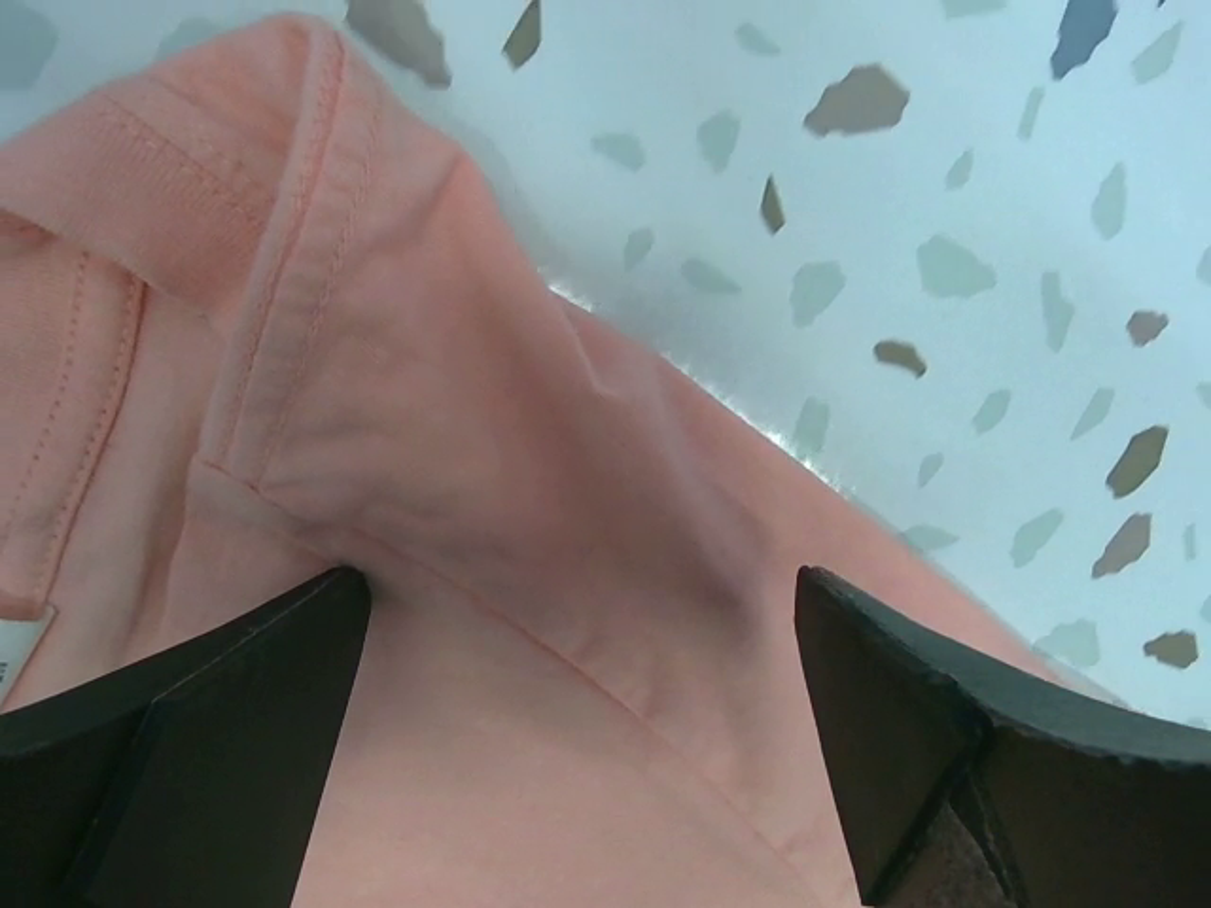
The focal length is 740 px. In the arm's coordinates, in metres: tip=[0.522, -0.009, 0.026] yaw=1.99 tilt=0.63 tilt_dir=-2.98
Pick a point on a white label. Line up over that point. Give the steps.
White label: at (19, 634)
Going straight down, the gripper lands at: (574, 575)
Offset right in the image ≈ -0.102 m
Offset up in the image ≈ -0.004 m
Image right, in the arm's axes = (cos(yaw), sin(yaw)) = (cos(1.99), sin(1.99)) = (-0.407, 0.913)
Image up, in the arm's axes = (-sin(yaw), cos(yaw)) = (-0.913, -0.407)
Move = offset right × image right + offset up × image up = -0.102 × (-0.407, 0.913) + (-0.004) × (-0.913, -0.407) = (0.045, -0.091) m
New position = tip + move = (0.522, -0.009) + (0.045, -0.091) = (0.567, -0.100) m
Length of the move = √(0.045² + (-0.091)²) = 0.102 m
Lined up to begin with (within 0.02 m)? 0.102 ≥ 0.02, so no
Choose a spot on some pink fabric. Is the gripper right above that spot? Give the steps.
Pink fabric: at (288, 350)
Going straight down, the gripper lands at: (574, 575)
Offset right in the image ≈ -0.050 m
Offset up in the image ≈ 0.047 m
Image right, in the arm's axes = (cos(yaw), sin(yaw)) = (cos(1.99), sin(1.99)) = (-0.407, 0.913)
Image up, in the arm's axes = (-sin(yaw), cos(yaw)) = (-0.913, -0.407)
Move = offset right × image right + offset up × image up = -0.050 × (-0.407, 0.913) + 0.047 × (-0.913, -0.407) = (-0.023, -0.065) m
New position = tip + move = (0.522, -0.009) + (-0.023, -0.065) = (0.499, -0.074) m
Length of the move = √((-0.023)² + (-0.065)²) = 0.069 m
Lined up (within 0.02 m)? 0.069 ≥ 0.02, so no
